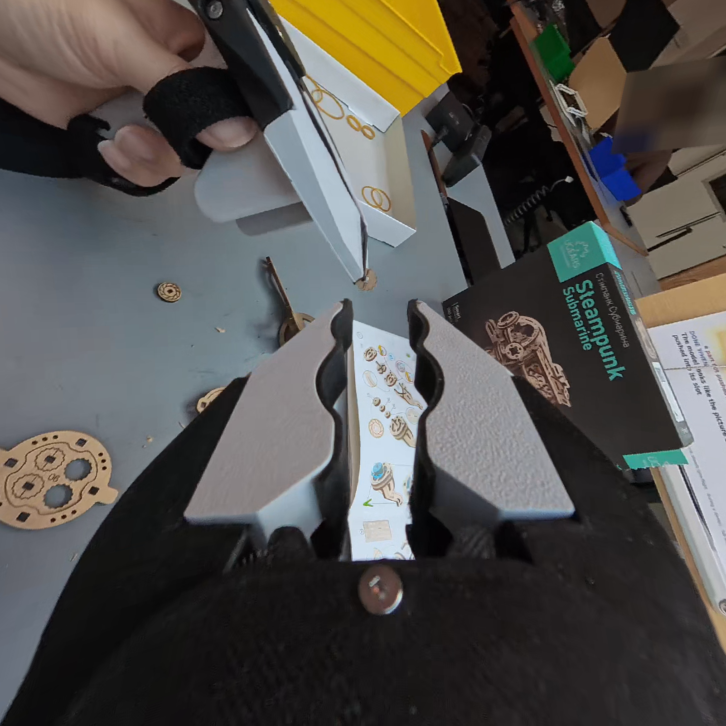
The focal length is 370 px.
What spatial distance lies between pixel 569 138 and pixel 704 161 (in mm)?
3189

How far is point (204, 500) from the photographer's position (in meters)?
0.070

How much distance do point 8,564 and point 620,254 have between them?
1858mm

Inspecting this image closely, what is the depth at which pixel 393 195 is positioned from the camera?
0.409 m

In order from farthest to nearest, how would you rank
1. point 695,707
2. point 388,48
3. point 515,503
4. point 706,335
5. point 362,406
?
point 388,48 → point 706,335 → point 362,406 → point 515,503 → point 695,707

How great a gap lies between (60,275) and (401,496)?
255 millimetres

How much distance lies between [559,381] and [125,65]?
337mm

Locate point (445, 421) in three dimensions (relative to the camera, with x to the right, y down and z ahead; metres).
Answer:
(0.019, 0.013, 0.082)

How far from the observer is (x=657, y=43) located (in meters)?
1.271

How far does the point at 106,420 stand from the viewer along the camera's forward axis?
0.649 ft

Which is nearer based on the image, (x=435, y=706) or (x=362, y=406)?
(x=435, y=706)

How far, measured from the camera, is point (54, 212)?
0.209 m

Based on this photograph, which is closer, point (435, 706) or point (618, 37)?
point (435, 706)

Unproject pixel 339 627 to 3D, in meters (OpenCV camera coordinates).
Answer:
(-0.003, 0.033, 0.050)

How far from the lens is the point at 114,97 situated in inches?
6.37

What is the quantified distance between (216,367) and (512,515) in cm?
21.2

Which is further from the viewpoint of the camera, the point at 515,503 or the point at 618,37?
the point at 618,37

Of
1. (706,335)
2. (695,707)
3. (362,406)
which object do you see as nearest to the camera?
(695,707)

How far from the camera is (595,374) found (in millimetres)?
286

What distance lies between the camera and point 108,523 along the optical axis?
6.8 cm

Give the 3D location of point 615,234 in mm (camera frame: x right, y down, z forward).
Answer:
(1081, -547, 1445)

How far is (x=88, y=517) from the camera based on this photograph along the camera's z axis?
0.604 feet

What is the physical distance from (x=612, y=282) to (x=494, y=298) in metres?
0.107
